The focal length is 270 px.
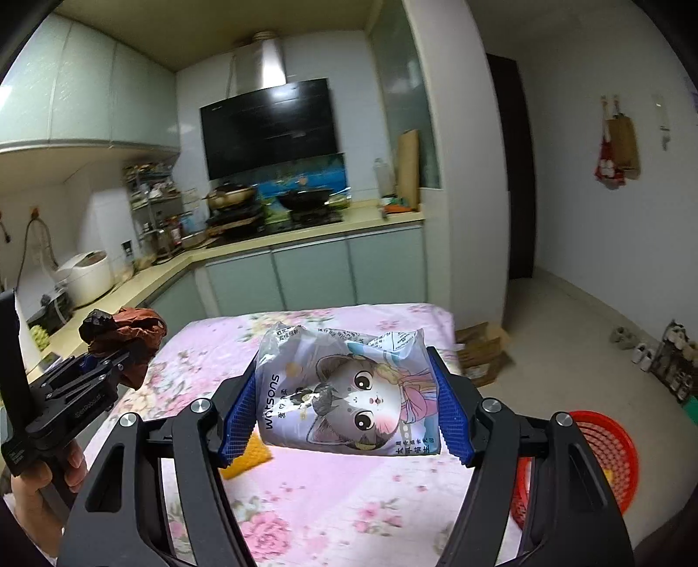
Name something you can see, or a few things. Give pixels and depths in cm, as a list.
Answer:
- cat-printed plastic pack [349,393]: 9.6 cm

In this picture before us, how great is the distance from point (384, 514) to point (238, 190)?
1470mm

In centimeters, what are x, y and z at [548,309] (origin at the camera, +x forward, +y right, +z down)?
(157.6, 148.4, 16.7)

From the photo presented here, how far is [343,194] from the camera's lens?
5.585ft

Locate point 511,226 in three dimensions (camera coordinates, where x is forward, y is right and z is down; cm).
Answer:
(193.8, 138.9, -50.8)

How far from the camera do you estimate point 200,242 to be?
57.52 inches

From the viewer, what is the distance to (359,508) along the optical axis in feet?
0.703

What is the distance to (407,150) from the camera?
1.188 metres

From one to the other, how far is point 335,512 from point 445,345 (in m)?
0.346

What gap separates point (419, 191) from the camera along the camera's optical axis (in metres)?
1.211

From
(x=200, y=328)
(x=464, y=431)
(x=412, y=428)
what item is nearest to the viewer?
(x=464, y=431)

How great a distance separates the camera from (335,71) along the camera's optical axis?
135.9 cm

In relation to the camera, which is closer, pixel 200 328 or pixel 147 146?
pixel 200 328

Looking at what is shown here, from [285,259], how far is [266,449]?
1.044 m

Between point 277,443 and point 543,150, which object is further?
point 543,150

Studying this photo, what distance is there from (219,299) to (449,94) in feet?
4.715

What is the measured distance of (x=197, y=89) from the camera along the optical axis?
1.270 meters

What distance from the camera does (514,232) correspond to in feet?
6.417
